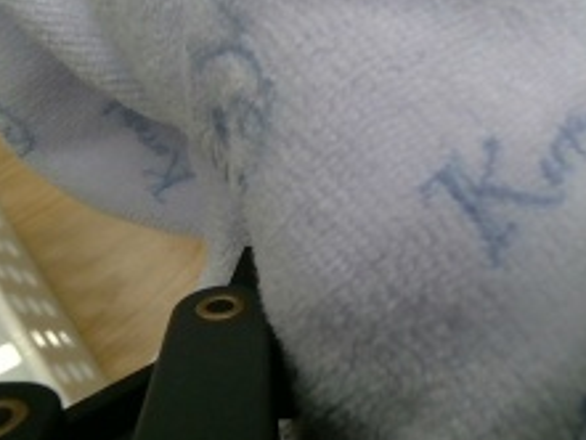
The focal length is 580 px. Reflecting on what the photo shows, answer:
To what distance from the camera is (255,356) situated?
0.070 metres

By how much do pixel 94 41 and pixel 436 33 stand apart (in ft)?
0.212

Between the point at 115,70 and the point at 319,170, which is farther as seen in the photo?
the point at 115,70

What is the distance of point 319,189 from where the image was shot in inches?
2.72

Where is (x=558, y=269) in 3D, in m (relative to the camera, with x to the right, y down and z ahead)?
(0.031, 0.006, 0.064)

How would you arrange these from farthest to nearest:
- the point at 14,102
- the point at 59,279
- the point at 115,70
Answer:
the point at 59,279, the point at 14,102, the point at 115,70

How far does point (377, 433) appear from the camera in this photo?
70 mm

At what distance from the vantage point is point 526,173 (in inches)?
2.48

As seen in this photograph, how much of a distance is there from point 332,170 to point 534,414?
0.121ft

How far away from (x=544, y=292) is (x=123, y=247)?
0.235 m

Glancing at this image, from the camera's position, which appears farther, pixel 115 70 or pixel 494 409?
pixel 115 70

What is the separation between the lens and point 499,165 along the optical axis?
0.206 ft

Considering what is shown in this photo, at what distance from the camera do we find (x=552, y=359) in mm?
64

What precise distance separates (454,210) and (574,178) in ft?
0.049

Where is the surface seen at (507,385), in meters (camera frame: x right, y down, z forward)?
(0.025, 0.019, 0.064)

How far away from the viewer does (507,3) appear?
6.5 centimetres

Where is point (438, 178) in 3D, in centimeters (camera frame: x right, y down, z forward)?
(1.7, -0.5, 6.4)

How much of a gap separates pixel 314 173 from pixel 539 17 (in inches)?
1.29

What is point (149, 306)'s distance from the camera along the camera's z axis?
269mm

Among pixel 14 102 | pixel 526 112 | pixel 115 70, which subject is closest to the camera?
pixel 526 112

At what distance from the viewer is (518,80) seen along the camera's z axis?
6.4 cm

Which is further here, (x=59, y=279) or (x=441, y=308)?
(x=59, y=279)
